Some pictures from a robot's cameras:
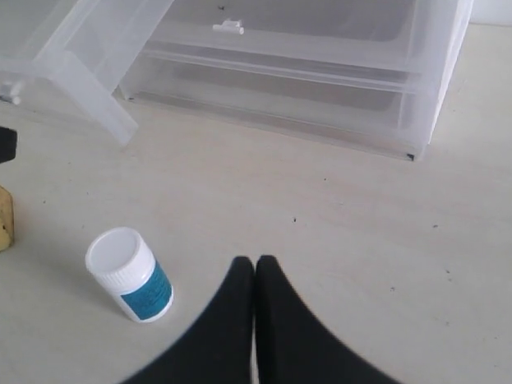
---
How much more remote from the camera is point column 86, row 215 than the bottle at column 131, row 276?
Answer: About 12.9 cm
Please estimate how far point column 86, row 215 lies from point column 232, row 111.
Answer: About 18.6 cm
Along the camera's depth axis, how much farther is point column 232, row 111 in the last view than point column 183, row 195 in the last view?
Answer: About 7.4 cm
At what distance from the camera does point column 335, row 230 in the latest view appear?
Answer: About 32.7 cm
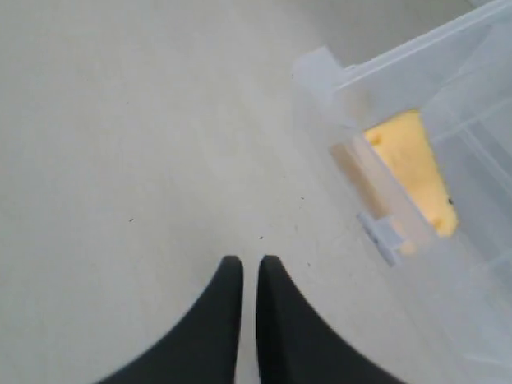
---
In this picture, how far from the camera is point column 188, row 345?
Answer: About 7.2 cm
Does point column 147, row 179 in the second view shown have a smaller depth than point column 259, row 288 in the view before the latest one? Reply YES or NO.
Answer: NO
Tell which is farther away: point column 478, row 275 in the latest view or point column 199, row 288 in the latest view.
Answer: Point column 478, row 275 in the latest view
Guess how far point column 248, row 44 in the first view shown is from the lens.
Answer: About 37.2 cm
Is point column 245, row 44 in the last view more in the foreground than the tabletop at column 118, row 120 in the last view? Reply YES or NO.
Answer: NO
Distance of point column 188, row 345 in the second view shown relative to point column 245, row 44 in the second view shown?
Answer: About 38.8 cm
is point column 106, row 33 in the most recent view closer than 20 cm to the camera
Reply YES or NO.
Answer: NO
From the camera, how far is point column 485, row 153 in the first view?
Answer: About 35.8 cm
